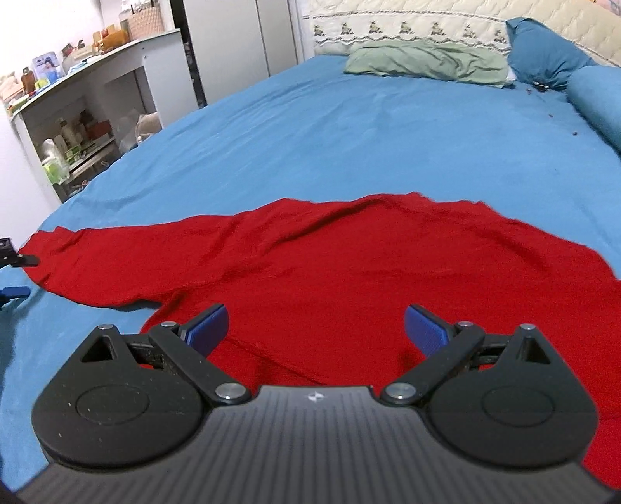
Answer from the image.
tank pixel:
tank not visible
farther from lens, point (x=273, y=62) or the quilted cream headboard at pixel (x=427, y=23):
point (x=273, y=62)
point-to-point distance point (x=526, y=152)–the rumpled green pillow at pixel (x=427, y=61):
61.4 cm
